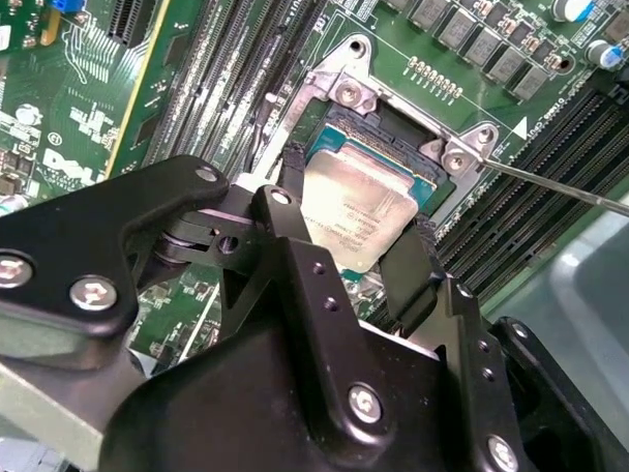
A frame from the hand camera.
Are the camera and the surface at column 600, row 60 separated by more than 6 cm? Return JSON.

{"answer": true}

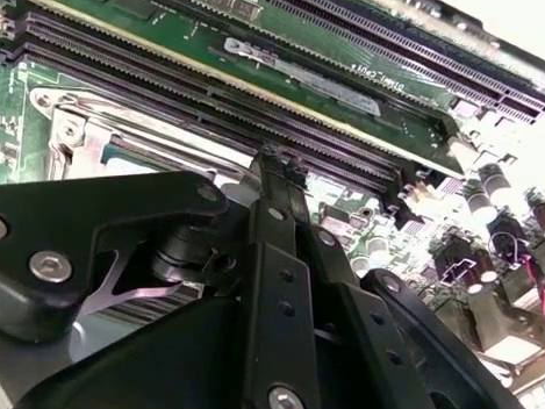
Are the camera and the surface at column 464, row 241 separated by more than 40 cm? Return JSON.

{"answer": false}

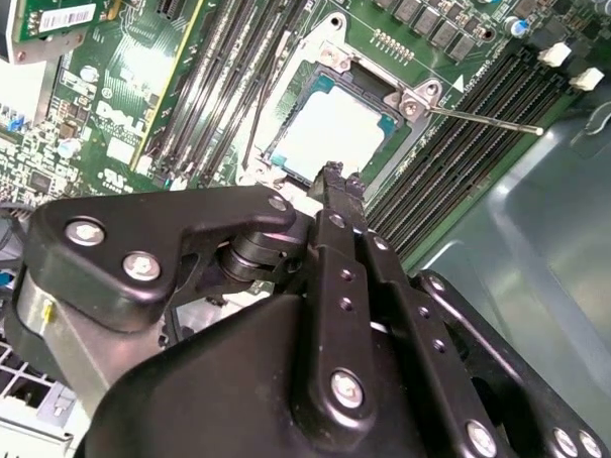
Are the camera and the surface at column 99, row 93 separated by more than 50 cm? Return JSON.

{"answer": false}

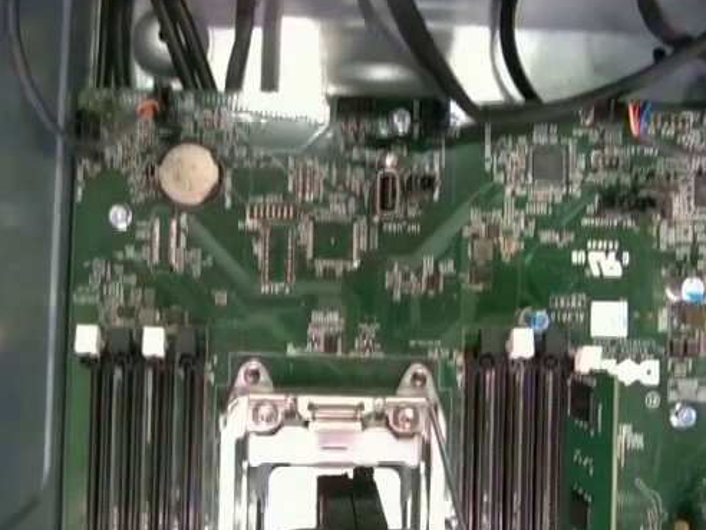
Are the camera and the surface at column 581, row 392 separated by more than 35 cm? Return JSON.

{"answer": false}

